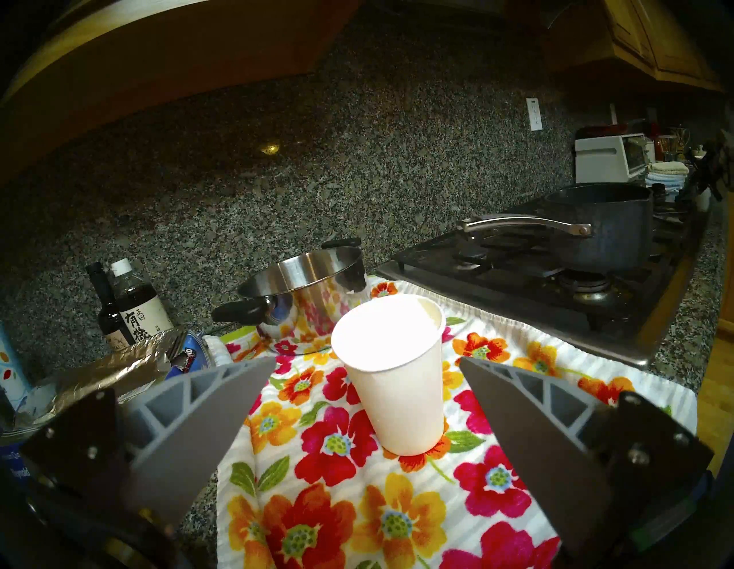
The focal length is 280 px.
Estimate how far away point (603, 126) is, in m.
0.866
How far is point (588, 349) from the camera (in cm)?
25.0
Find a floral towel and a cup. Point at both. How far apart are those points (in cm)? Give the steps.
Floral towel: pixel (341, 476), depth ≈ 20.6 cm
Cup: pixel (392, 374), depth ≈ 16.6 cm
Difference in the image plane ≈ 10.3 cm
Depth difference = 20.6 - 16.6 = 4.0 cm
Straight-line distance = sqrt(difference in the image plane^2 + depth difference^2) = sqrt(10.3^2 + 4.0^2) = 11.0 cm
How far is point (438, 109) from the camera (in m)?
0.689
